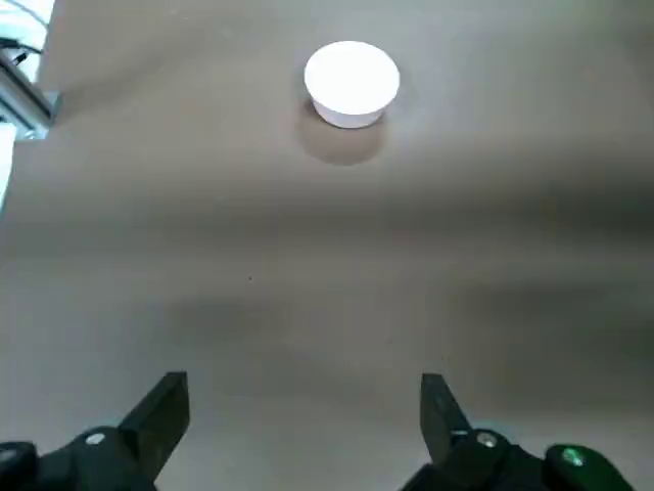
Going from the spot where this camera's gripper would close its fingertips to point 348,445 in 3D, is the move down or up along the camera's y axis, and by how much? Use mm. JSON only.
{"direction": "down", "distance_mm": 146}

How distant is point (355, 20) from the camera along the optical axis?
602 millimetres

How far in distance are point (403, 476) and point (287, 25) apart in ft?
2.021

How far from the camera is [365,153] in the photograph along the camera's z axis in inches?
20.49

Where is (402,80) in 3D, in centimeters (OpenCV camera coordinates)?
(10.5, -24.4, 56.5)

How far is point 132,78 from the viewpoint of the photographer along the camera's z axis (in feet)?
1.807

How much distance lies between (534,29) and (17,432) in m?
0.847

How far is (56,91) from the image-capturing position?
0.537m

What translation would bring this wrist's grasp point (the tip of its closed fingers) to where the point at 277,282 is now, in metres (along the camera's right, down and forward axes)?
(-0.051, -0.014, 0.300)

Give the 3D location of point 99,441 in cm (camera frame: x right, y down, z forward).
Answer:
(-5.6, 4.6, 9.6)

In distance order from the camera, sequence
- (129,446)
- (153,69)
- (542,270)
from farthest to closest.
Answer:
1. (153,69)
2. (542,270)
3. (129,446)

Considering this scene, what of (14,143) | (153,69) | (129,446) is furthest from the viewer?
(153,69)

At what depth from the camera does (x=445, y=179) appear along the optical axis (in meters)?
0.510

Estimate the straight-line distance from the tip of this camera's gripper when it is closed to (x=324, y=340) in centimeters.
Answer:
28.3

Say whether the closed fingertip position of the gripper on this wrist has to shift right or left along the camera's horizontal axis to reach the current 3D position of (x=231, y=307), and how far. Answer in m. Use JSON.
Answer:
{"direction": "left", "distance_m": 0.101}

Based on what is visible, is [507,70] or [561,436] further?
[507,70]

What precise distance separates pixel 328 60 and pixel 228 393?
0.422m

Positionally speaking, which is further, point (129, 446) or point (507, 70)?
point (507, 70)

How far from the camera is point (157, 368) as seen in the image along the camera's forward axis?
1.376 feet

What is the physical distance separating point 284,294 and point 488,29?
51.4cm

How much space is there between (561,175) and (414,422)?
0.369 m

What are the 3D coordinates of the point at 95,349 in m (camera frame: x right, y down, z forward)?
(-0.251, 0.106, 0.424)

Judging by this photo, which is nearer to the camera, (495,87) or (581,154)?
(581,154)

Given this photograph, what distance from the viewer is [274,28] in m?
0.592

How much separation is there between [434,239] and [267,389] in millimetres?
258

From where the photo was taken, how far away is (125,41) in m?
0.573

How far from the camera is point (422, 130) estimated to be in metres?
0.536
